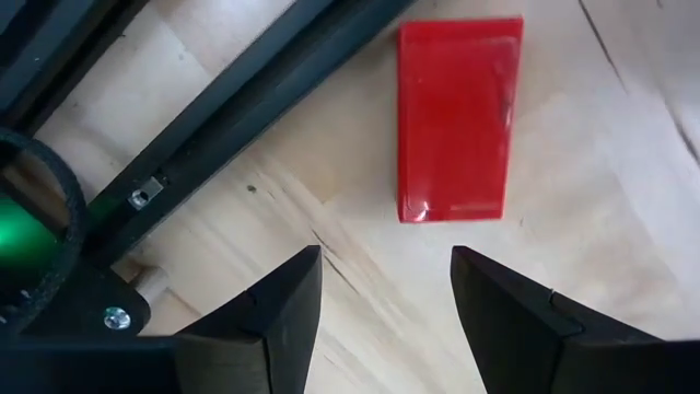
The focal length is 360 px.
how about pixel (630, 275), is it farther than 9 in from the camera
No.

Of the two, pixel (299, 362) and pixel (621, 216), which one is farther back?
Pixel (621, 216).

Report the depth value at pixel (198, 120). I need it in inches.
4.3 in.

